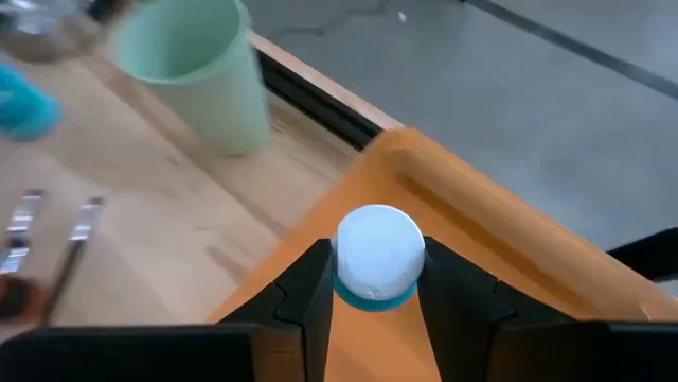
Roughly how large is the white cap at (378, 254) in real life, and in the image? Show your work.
True span ≈ 2.6 cm
Opposite edges: (378, 205), (378, 300)
Span in the image = 300 − 205 = 95 px
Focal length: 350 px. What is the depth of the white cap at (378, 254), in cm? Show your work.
Depth = focal length × true span ÷ span in the image = 350 × 2.6 ÷ 95 = 9.6 cm
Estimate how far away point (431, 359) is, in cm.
22.3
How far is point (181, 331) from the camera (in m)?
0.035
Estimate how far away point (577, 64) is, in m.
1.278
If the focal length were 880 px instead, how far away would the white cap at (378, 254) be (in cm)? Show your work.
Depth = focal length × true span ÷ span in the image = 880 × 2.6 ÷ 95 = 24.1 cm
